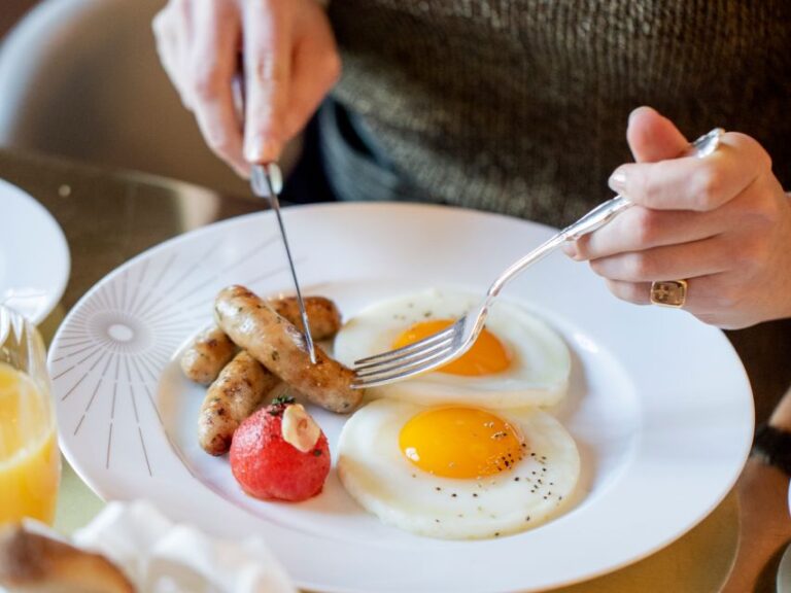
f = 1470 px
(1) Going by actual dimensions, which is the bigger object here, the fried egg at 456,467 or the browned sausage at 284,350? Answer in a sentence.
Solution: The fried egg is the bigger object.
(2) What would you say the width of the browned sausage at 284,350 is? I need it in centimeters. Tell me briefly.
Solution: Around 2.0 centimetres across.
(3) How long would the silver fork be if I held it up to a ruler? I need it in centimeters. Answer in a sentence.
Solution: My estimate is 19.1 centimetres.
